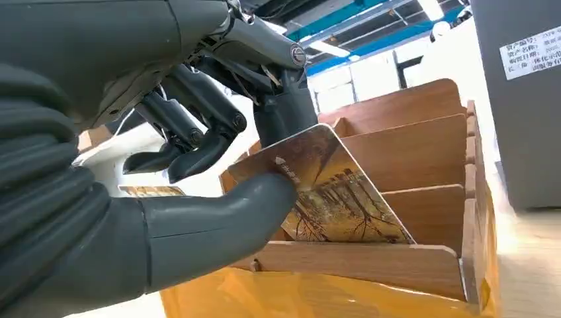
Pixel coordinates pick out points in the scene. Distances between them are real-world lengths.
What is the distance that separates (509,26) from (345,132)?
6.43 inches

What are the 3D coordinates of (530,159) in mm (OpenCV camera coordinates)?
(226, -4, 261)

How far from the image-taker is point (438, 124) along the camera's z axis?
0.180 meters

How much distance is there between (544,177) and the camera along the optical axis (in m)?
0.260

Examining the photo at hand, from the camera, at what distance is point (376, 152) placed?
0.673 feet

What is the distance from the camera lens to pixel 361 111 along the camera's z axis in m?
0.251

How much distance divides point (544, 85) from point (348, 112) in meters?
0.166

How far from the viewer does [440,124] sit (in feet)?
0.590

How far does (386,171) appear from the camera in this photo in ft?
0.681

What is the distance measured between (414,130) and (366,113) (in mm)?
67

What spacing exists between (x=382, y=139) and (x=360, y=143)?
0.63 inches

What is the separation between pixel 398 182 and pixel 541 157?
6.31 inches

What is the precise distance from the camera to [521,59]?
0.242 meters

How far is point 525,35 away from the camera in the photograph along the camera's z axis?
0.236m

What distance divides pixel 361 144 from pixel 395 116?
5.3cm

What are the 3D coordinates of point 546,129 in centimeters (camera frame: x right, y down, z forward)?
(22.9, -3.1, 24.9)

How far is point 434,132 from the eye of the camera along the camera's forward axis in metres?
0.183

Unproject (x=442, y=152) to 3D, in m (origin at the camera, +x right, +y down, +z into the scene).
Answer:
(0.102, -0.008, 0.186)
